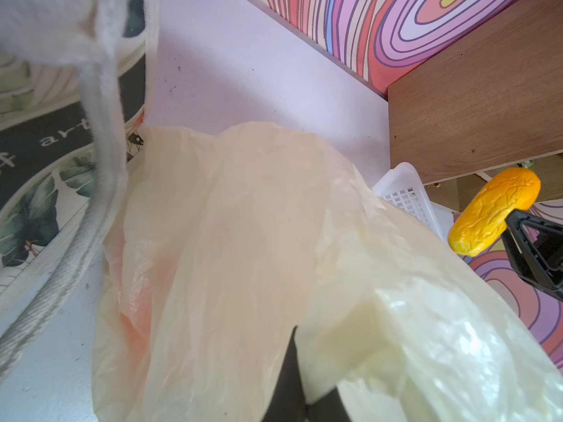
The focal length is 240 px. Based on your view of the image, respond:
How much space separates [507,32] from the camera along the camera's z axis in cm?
36.7

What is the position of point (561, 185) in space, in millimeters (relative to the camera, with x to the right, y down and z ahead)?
(646, -56, 481)

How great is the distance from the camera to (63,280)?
0.572ft

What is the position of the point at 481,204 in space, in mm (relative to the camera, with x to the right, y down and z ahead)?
(247, -7, 267)

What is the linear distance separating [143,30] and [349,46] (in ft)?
1.57

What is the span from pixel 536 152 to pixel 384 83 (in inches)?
13.88

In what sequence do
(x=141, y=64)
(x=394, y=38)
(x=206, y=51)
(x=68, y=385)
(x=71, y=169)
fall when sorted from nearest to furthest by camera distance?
(x=141, y=64) < (x=71, y=169) < (x=68, y=385) < (x=206, y=51) < (x=394, y=38)

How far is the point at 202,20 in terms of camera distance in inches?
13.38

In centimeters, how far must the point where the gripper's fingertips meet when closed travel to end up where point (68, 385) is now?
24.9

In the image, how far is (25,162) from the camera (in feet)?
0.49

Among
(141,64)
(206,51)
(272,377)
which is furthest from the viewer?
(206,51)

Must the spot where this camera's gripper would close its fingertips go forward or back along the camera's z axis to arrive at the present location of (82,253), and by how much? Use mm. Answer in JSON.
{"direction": "forward", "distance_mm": 82}

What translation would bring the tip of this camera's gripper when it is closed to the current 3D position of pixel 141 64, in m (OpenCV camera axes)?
(-0.096, -0.136, 0.062)

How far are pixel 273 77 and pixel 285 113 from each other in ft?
0.19

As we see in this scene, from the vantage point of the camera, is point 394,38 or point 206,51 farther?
point 394,38

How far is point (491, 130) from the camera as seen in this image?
36.9 centimetres

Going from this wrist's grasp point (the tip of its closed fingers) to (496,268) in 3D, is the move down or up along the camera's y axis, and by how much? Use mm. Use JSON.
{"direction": "down", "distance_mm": 103}

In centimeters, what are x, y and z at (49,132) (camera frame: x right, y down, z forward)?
(-12.6, -4.1, 14.2)

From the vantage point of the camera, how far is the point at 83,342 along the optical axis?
234 millimetres

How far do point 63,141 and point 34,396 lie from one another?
0.20 metres

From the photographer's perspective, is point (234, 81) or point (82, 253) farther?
point (234, 81)

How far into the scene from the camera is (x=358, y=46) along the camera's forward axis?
48.5cm

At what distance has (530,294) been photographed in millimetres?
548

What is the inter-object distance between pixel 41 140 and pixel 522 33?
2.032 feet

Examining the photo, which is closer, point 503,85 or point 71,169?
point 71,169

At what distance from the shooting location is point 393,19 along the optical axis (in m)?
0.43

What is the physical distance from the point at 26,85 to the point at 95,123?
32mm
